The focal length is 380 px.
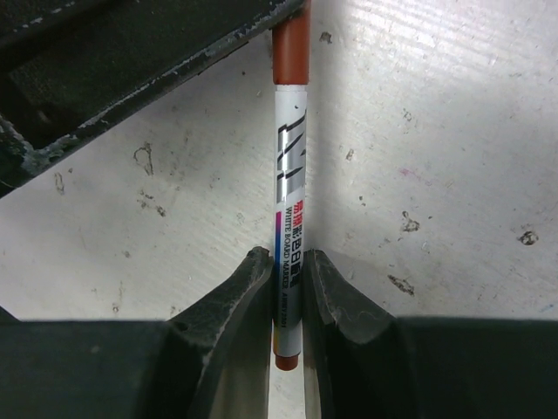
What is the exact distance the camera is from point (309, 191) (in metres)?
0.145

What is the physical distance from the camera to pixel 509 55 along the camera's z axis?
0.109 metres

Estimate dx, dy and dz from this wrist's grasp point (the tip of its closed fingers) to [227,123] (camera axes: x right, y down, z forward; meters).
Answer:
(-0.024, -0.052, 0.002)

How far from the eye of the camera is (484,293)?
129 millimetres

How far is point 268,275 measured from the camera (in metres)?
0.110

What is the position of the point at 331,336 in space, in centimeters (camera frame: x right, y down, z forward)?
(0.9, 2.2, 6.4)

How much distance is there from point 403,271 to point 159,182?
0.111 meters

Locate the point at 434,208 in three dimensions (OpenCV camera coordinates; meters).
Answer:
(0.054, 0.000, 0.128)

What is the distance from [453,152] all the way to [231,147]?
0.273 ft

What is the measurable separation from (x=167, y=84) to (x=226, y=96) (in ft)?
0.184

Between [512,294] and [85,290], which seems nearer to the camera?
[512,294]

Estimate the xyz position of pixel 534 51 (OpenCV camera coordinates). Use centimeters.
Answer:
(7.5, -4.6, 10.6)

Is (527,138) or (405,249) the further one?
(405,249)

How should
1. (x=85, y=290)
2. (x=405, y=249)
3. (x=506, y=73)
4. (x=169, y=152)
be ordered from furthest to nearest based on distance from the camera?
(x=85, y=290)
(x=169, y=152)
(x=405, y=249)
(x=506, y=73)

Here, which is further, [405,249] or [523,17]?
[405,249]

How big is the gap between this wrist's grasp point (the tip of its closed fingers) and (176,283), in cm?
6.6

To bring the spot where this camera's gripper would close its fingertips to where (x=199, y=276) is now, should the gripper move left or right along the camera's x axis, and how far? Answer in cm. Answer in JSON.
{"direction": "left", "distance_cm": 4.0}

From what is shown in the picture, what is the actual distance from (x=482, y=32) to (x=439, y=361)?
114 millimetres

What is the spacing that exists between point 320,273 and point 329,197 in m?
0.041

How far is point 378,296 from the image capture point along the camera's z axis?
14.5cm

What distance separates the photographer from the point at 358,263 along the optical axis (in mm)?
145

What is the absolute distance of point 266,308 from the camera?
0.352 feet

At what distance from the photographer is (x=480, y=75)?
0.113 meters

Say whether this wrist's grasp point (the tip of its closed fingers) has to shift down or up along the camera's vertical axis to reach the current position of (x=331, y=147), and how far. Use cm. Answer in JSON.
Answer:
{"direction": "up", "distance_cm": 4.0}

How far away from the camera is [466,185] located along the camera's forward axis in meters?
0.123

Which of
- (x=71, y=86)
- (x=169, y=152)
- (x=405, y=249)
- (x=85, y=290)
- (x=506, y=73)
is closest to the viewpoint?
(x=71, y=86)

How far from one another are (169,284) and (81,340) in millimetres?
160
